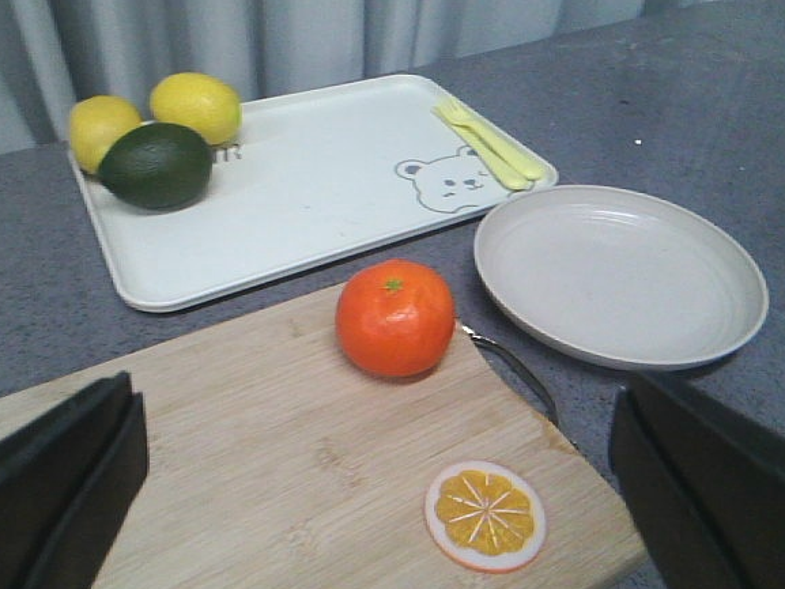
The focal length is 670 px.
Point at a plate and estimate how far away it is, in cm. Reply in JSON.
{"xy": [615, 276], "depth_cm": 50.1}
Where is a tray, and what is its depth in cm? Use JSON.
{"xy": [338, 172], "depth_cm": 58.5}
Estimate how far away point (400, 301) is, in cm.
37.4
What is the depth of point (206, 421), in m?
0.362
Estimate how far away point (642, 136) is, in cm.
68.0
